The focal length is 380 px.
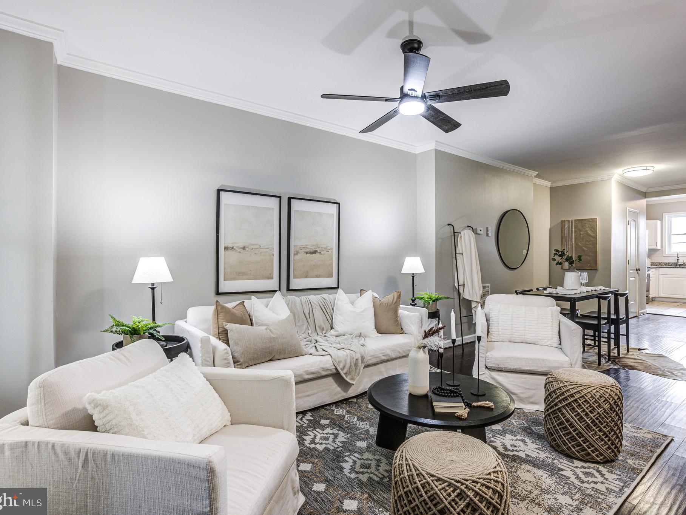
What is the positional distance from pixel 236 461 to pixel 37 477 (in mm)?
586

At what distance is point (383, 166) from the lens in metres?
4.75

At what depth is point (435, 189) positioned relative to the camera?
489 centimetres

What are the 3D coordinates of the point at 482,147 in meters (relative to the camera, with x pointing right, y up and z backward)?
(1.87, 1.48, -5.03)

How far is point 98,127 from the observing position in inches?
115

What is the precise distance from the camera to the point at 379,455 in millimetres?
2229

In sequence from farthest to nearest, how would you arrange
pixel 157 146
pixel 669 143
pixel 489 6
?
pixel 669 143 → pixel 157 146 → pixel 489 6

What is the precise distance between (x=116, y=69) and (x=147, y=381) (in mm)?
2664

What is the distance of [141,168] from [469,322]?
434 centimetres

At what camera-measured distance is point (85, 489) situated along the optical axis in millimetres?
1124

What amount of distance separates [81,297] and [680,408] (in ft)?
15.4

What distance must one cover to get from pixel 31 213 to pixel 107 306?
84 centimetres

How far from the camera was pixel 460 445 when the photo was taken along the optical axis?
155 cm

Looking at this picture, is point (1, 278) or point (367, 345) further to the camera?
point (367, 345)

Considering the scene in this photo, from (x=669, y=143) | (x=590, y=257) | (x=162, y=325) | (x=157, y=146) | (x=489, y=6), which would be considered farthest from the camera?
(x=590, y=257)

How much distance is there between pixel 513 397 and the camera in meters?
2.97

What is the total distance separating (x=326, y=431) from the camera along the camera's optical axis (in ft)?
8.40

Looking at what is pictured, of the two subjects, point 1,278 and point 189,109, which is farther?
point 189,109

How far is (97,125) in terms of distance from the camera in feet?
9.58

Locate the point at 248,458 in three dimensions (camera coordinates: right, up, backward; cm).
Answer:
(-35, -75, -143)

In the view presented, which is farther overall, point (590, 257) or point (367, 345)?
point (590, 257)

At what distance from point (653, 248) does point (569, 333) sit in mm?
9446

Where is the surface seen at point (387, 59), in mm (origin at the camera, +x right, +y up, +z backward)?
(333, 1486, -2834)
